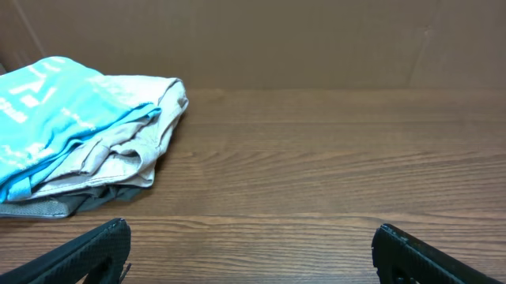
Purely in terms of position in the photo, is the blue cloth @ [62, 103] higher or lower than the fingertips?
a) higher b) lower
a)
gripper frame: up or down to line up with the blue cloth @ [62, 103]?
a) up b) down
b)
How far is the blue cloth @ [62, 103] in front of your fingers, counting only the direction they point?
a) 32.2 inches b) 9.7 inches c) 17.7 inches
b)
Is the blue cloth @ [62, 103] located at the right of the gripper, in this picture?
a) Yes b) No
b)
